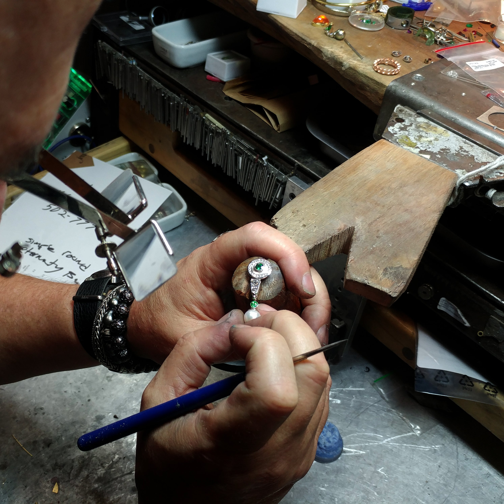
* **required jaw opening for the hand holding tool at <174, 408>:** 1.0 centimeters
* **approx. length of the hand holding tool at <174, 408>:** 16.8 centimeters
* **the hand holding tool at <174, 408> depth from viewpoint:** 38.5 centimeters
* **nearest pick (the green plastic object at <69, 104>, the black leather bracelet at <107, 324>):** the black leather bracelet
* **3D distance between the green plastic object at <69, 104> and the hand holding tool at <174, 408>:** 51.7 centimeters
